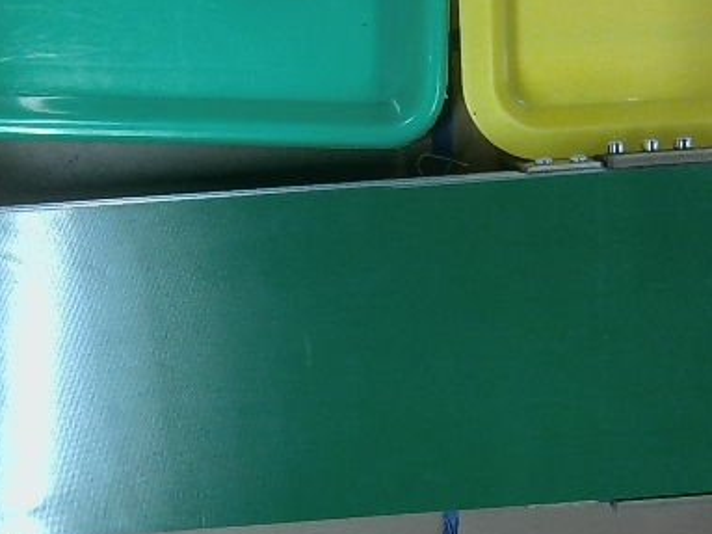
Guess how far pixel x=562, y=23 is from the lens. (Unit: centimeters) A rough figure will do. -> 41 cm
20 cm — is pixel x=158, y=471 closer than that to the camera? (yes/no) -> no
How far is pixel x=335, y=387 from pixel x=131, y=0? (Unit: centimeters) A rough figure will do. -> 21 cm
